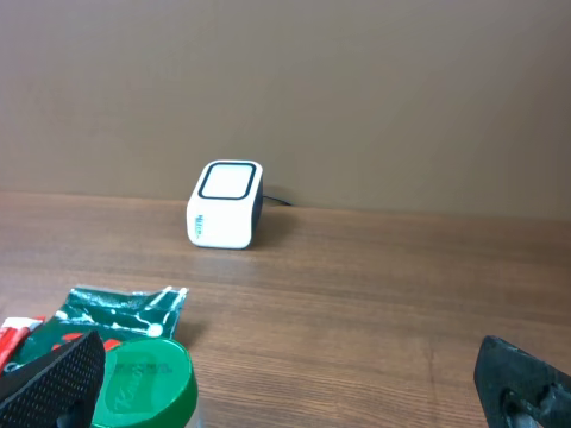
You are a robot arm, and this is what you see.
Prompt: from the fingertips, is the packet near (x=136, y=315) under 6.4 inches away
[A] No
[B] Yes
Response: [A]

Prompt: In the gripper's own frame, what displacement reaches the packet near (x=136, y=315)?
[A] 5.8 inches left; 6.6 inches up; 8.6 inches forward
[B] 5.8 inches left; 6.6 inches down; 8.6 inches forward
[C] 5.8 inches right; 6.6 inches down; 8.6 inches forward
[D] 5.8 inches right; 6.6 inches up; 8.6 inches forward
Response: [B]

